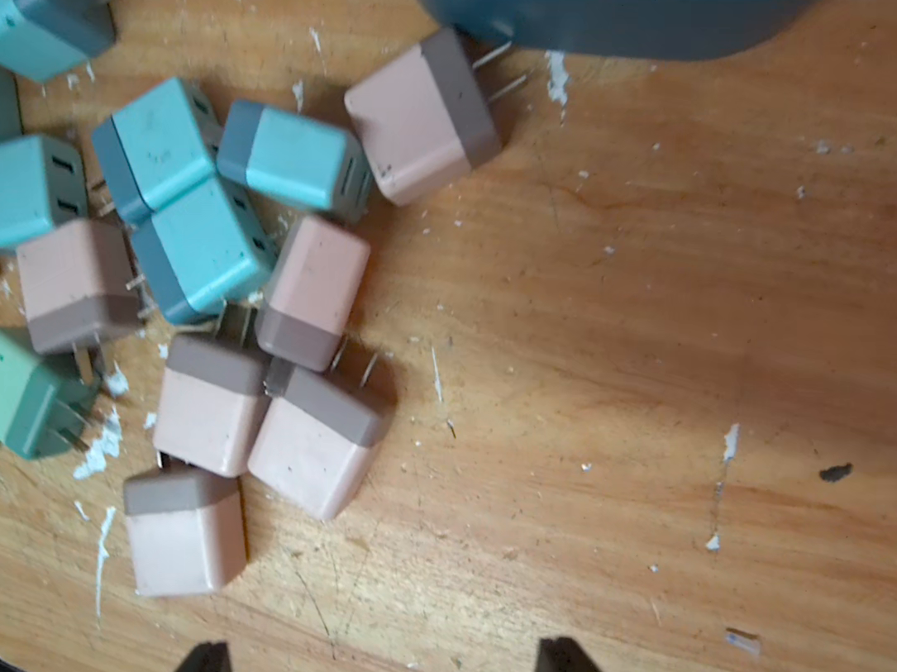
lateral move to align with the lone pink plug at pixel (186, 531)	80 mm to the left.
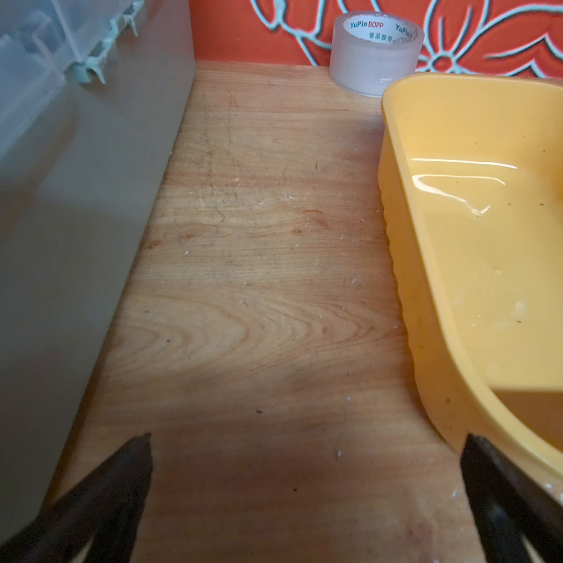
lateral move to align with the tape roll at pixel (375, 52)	71 mm to the right.
